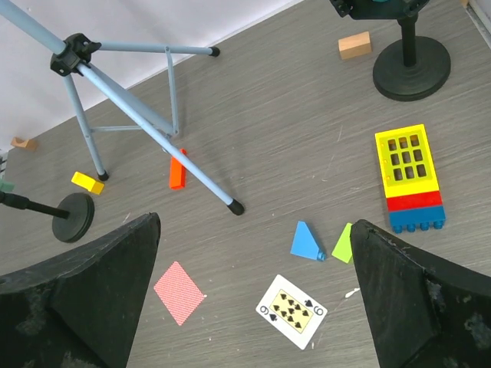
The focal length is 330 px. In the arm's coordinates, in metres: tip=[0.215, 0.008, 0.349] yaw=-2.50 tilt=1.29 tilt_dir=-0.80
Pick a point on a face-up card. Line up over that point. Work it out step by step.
Face-up card: at (288, 308)
Spot straight below the gripper: (364, 286)
Error right in the picture ≈ -0.108 m
Error up in the picture ≈ -0.026 m
Picture right, in the arm's axes = (cos(yaw), sin(yaw)) = (cos(-2.50), sin(-2.50)) = (-0.801, -0.598)
Picture up, in the arm's axes = (-sin(yaw), cos(yaw)) = (0.598, -0.801)
Move = error right × picture right + error up × picture up = -0.108 × (-0.801, -0.598) + (-0.026) × (0.598, -0.801) = (0.071, 0.085) m
New position = tip + move = (0.215, 0.008) + (0.071, 0.085) = (0.286, 0.093) m
Distance to move = √(0.071² + 0.085²) = 0.111 m
Lined up before moving (within 0.02 m)? 0.111 ≥ 0.02, so no
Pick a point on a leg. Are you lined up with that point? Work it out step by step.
Leg: at (236, 207)
Spot straight below the gripper: (364, 286)
Error right in the picture ≈ -0.183 m
Error up in the picture ≈ 0.128 m
Picture right, in the arm's axes = (cos(yaw), sin(yaw)) = (cos(-2.50), sin(-2.50)) = (-0.801, -0.598)
Picture up, in the arm's axes = (-sin(yaw), cos(yaw)) = (0.598, -0.801)
Move = error right × picture right + error up × picture up = -0.183 × (-0.801, -0.598) + 0.128 × (0.598, -0.801) = (0.223, 0.007) m
New position = tip + move = (0.215, 0.008) + (0.223, 0.007) = (0.438, 0.015) m
Distance to move = √(0.223² + 0.007²) = 0.223 m
Lined up (within 0.02 m)? 0.223 ≥ 0.02, so no
